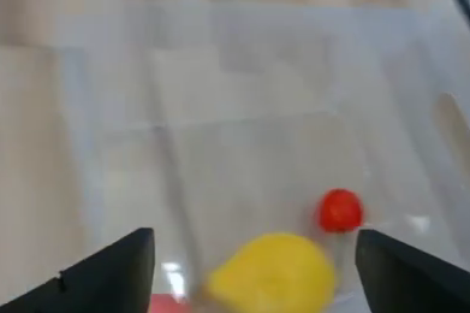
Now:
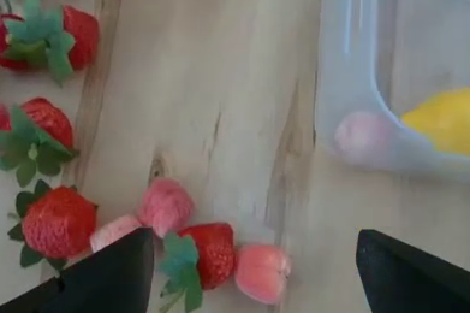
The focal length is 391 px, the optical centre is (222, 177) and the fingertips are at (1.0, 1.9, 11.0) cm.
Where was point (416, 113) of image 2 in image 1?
[224, 272]
